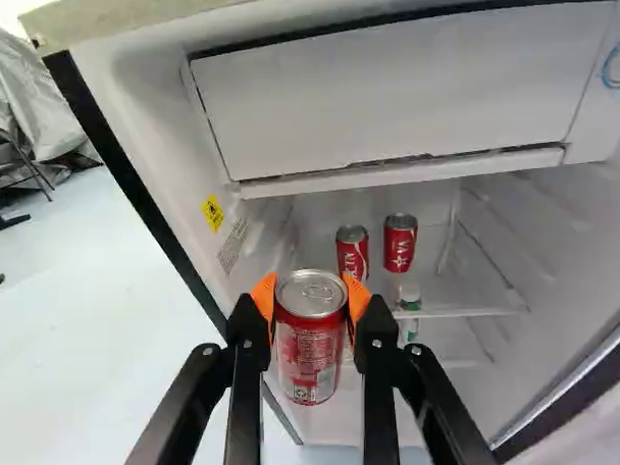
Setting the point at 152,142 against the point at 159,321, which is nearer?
the point at 152,142

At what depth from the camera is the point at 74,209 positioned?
2118 millimetres

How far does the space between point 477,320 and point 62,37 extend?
679mm

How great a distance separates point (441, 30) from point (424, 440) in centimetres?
26.4

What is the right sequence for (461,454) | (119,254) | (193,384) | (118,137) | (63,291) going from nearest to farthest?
(461,454), (193,384), (118,137), (63,291), (119,254)

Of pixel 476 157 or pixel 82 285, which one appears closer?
pixel 476 157

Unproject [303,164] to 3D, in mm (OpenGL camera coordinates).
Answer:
(-6, 68, -252)

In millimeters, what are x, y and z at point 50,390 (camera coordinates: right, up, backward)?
(-845, -512, -751)

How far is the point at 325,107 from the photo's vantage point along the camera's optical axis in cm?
22.0

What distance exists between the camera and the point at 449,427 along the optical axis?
83mm

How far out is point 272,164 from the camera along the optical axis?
25.3 centimetres

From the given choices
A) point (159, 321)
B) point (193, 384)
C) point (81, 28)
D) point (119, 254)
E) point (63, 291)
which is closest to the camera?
point (193, 384)

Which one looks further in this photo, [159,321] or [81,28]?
[159,321]

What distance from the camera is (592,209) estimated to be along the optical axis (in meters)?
0.250

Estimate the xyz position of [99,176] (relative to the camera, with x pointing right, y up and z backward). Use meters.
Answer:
(-2.462, 0.647, -2.897)

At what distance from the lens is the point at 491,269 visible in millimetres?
443

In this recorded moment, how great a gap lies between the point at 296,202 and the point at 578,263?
48.0 cm

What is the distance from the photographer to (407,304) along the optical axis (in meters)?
0.459

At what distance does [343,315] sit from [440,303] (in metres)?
0.507

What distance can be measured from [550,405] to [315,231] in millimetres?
519

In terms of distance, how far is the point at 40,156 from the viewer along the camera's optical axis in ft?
8.607

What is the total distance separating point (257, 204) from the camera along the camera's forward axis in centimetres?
36.3

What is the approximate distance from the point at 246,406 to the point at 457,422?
0.081 m
